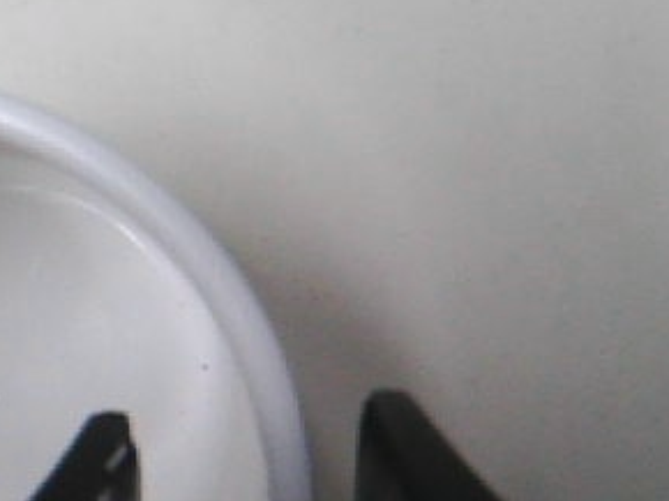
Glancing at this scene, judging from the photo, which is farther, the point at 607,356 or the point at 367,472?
the point at 607,356

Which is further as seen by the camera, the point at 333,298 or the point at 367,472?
the point at 333,298

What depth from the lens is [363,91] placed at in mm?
204

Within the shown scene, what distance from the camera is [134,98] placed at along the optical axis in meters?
0.199

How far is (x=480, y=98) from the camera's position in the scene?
0.207 metres

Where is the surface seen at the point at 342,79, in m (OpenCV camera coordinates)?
(0.001, -0.031, 0.204)

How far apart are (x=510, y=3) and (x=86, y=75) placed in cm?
7.8

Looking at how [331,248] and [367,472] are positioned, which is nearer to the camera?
[367,472]

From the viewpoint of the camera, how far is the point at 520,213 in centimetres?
20.8

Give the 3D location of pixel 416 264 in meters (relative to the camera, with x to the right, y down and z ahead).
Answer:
(0.015, 0.002, 0.206)

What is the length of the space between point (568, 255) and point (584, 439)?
0.033 meters

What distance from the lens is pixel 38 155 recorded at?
0.116 m

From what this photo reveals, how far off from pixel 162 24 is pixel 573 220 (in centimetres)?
8.2

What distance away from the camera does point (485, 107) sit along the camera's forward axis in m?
0.207

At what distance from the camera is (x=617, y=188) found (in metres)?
0.210

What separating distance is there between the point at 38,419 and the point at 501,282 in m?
0.085

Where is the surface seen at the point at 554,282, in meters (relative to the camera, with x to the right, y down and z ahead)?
(0.039, 0.006, 0.209)

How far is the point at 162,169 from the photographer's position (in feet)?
0.656

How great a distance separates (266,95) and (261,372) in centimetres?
9.4

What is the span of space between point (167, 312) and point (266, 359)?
82 mm

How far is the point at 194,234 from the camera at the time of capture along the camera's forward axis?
0.117m
